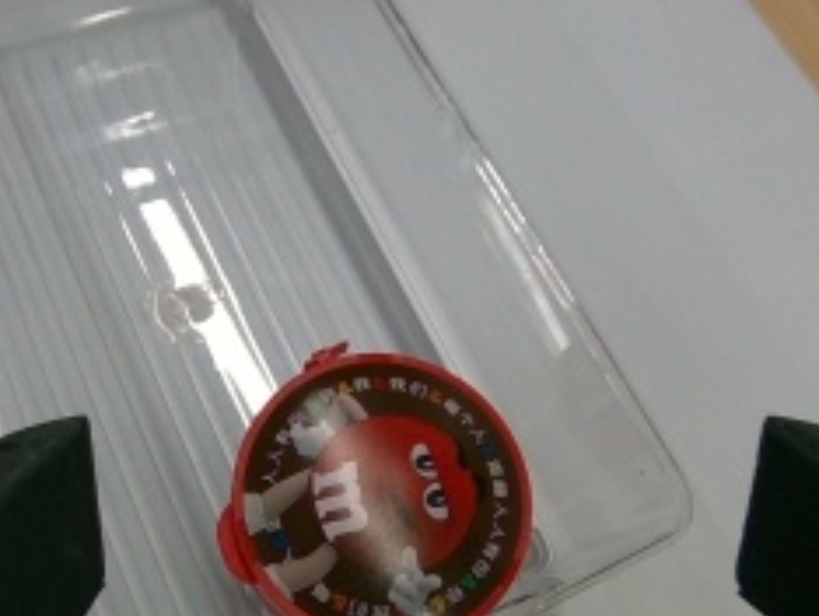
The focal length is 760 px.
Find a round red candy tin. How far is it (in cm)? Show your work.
Location: (376, 526)
Edge pixels: (269, 402), (489, 607)
Size in pixels = √((489 - 269)² + (607 - 402)²) = 301 px
True size ≈ 6.2 cm
Depth = focal length × true size / size in pixels = 760 × 6.2 / 301 = 15.7 cm
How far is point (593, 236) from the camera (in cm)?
29.1
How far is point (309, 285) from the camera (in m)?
0.263
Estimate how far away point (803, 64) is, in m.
0.367
